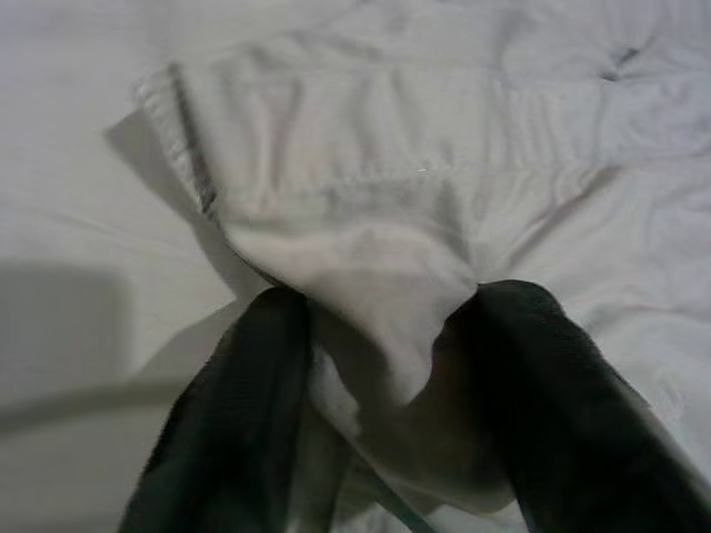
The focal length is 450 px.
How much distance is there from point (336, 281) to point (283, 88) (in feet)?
0.14

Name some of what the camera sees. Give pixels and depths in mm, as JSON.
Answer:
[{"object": "pale cloth", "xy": [367, 290], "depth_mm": 81}]

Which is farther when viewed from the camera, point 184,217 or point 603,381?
point 184,217

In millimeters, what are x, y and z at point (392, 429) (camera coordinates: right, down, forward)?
(6, 29, 81)

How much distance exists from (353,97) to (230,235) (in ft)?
0.13

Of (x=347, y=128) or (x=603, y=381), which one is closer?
(x=603, y=381)

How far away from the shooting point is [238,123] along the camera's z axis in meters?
0.09

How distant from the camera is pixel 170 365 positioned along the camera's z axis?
89mm

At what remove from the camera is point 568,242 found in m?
0.12

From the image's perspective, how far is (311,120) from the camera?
9.2 centimetres

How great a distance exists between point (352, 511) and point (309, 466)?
0.043 feet

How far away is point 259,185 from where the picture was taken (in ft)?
0.28

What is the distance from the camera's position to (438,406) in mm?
80

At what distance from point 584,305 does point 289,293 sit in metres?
0.08

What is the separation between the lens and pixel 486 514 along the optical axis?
79 mm

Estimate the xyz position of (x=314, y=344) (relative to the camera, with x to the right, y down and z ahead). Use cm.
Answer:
(-0.8, 1.5, 8.4)

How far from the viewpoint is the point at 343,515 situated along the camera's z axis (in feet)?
0.29
